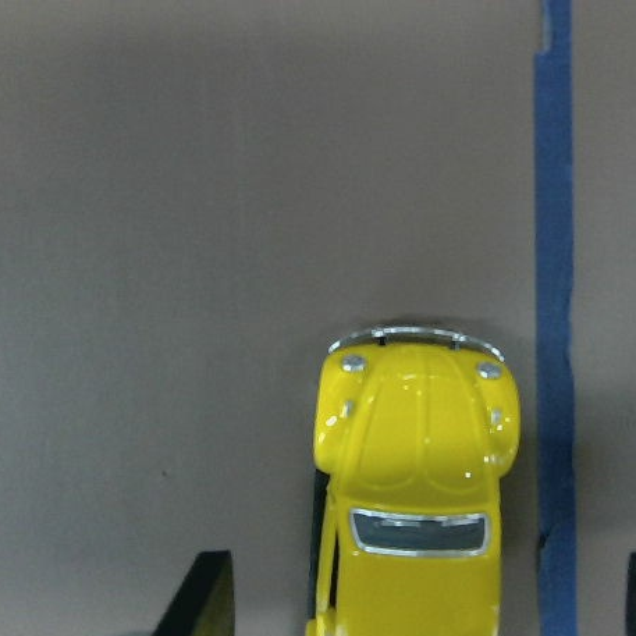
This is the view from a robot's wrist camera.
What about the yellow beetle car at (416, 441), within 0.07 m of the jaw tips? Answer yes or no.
yes
